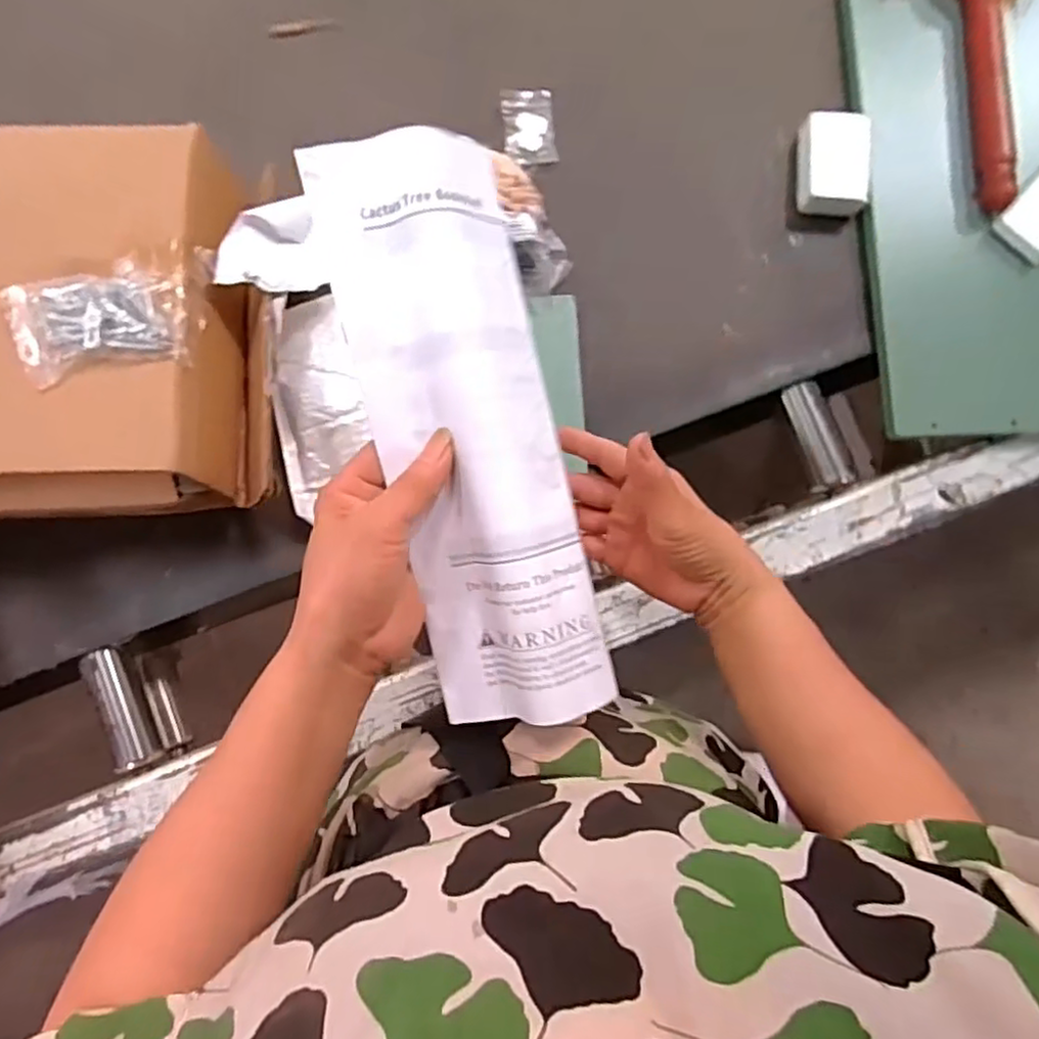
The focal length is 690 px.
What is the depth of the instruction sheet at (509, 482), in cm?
33.7
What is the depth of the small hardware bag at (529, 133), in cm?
56.2
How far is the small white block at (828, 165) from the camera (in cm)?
54.5
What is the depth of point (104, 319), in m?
0.416
